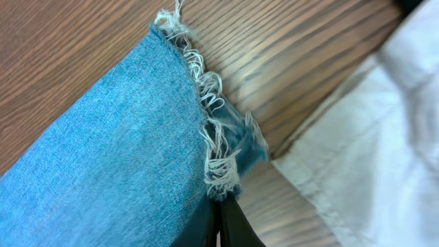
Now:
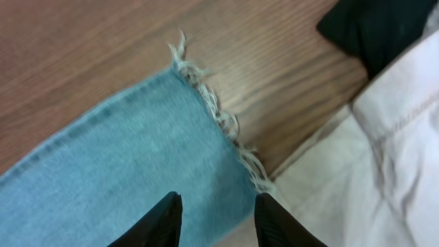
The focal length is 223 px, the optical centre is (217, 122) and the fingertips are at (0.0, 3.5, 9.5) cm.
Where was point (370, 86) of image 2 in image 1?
[404, 26]
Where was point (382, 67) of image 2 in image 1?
[419, 1]
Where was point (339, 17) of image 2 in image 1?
out of view
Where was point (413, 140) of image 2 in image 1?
out of view
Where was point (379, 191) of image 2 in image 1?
[413, 147]
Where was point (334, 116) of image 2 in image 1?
[359, 67]
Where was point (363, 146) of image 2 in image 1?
[394, 98]
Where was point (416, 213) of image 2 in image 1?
out of view
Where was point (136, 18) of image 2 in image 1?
out of view
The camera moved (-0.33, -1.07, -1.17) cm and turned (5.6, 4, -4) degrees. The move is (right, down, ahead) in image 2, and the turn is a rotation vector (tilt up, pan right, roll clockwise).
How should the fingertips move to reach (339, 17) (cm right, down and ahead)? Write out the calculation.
Same point in image 1: out of view, so can't triangulate
Estimated depth: about 15.2 cm
Right of the camera = (x - centre x) * depth / focal length = (339 - 217) * 15.2 / 223 = 8.3 cm
Down from the camera = (y - centre y) * depth / focal length = (17 - 122) * 15.2 / 223 = -7.2 cm
Offset = (right, down, depth) - fingertips = (8.3, -7.2, 15.2) - (0.0, 3.5, 9.5) = (8.3, -10.7, 5.7) cm
If I closed now, would that point be between the fingertips? no
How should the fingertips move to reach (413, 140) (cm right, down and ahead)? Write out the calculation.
Same point in image 1: out of view, so can't triangulate
Estimated depth: about 12.8 cm
Right of the camera: about 11.4 cm
Down from the camera: about 1.0 cm
Offset = (right, down, depth) - fingertips = (11.4, 1.0, 12.8) - (0.0, 3.5, 9.5) = (11.4, -2.5, 3.3) cm
If I closed now, would that point be between the fingertips? no
